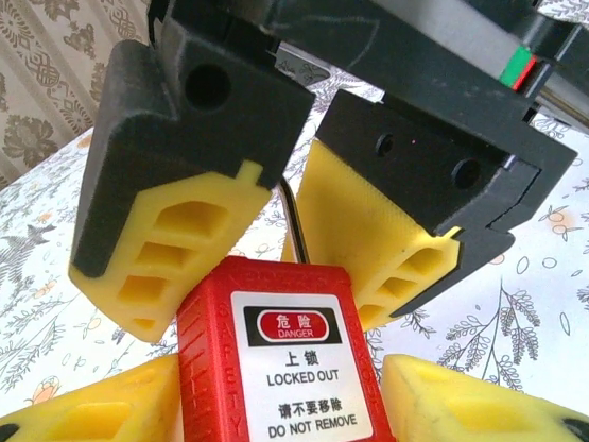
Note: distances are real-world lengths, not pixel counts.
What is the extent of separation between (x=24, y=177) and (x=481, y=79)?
1.865ft

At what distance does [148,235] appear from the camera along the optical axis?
6.6 cm

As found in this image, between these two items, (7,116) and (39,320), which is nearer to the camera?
(39,320)

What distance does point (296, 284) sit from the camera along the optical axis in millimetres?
93

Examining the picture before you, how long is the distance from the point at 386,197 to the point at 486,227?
0.073 feet

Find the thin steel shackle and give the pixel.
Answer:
(291, 220)

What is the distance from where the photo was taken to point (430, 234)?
3.37 inches

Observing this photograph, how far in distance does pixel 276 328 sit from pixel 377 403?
0.03 metres

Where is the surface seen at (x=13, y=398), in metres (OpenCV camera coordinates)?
(-0.163, 0.103, 0.231)

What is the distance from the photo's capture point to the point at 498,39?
60 millimetres

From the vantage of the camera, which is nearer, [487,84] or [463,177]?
[487,84]

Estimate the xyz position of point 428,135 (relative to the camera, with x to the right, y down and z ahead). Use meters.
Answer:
(0.029, -0.019, 0.092)

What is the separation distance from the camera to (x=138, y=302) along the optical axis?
0.08m

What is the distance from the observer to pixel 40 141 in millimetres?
542

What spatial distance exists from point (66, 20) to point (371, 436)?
643 millimetres

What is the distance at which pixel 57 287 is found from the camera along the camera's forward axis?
0.30 meters

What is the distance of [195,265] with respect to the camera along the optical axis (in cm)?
7.7

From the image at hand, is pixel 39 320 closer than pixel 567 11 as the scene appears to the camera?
Yes

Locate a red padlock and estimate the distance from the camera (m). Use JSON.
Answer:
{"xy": [289, 374], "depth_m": 0.081}
